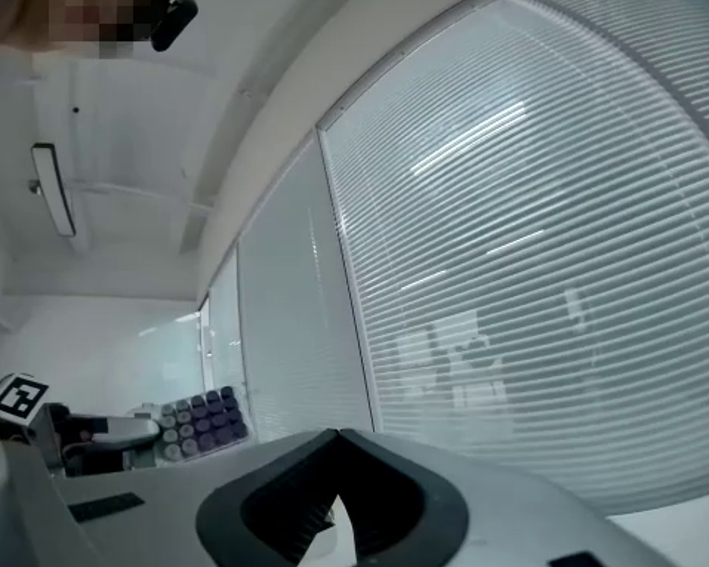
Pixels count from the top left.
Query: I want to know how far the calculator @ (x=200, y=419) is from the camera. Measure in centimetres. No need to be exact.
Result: 20 cm
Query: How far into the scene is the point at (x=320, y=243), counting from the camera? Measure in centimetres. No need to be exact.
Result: 90 cm
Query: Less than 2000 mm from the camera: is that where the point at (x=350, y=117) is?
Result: yep
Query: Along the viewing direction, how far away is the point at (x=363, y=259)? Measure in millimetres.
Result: 733 mm
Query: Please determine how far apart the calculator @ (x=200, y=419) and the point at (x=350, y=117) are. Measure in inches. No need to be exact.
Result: 44 in
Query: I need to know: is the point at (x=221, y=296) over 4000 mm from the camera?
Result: nope
